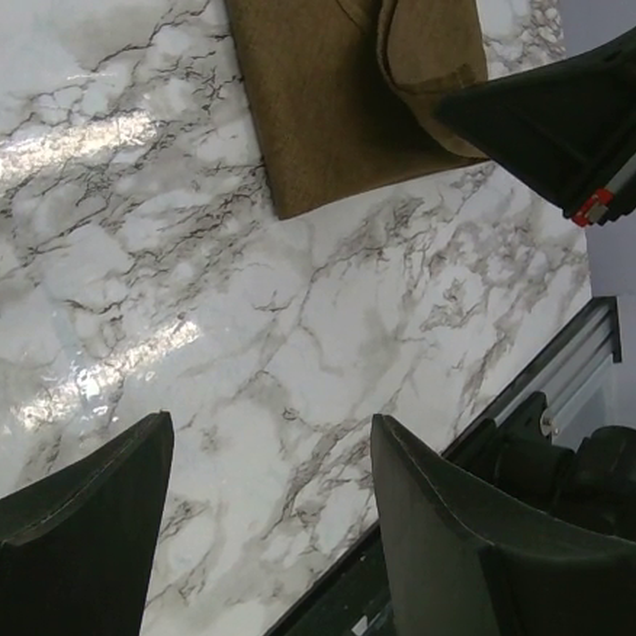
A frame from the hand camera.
Query: Depth of the cloth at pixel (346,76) from the viewer?
1. 36 cm 2. 74 cm
Result: 1
Query: Which side of the fingers is the cloth on, and how far over?
1. right by 4 cm 2. left by 4 cm
Result: 1
